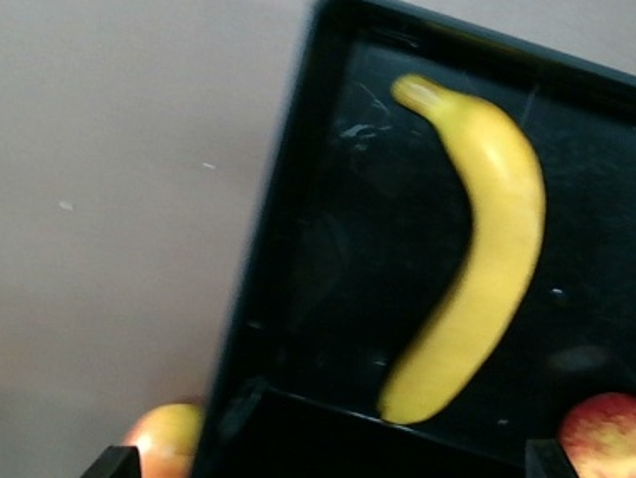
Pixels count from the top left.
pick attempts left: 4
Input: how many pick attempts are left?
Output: there are 4 pick attempts left.
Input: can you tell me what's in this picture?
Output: a yellow banana lies in a black tray on a pale surface, with a red and yellow fruit at the lower right and another roundish fruit partly hidden outside the tray at the lower left.
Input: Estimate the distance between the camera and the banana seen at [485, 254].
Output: 32.1 cm.
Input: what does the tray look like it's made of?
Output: it looks like black plastic.
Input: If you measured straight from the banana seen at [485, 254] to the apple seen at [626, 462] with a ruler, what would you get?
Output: 12.4 cm.
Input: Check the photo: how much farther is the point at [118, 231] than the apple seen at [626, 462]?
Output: 7.7 cm.
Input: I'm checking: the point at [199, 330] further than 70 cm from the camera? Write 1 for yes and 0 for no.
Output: 0
